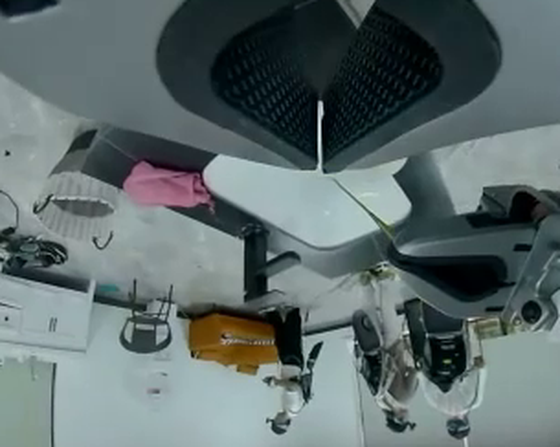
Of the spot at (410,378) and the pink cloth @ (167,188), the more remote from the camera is the spot at (410,378).
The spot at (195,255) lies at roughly 2.3 m from the camera.
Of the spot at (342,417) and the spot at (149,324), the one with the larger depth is the spot at (342,417).
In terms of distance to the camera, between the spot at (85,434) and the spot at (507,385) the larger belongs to the spot at (507,385).
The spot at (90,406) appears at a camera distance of 2.3 m.
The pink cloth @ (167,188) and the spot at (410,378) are 2.5 m apart.
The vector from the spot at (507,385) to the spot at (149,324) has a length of 4.6 m.
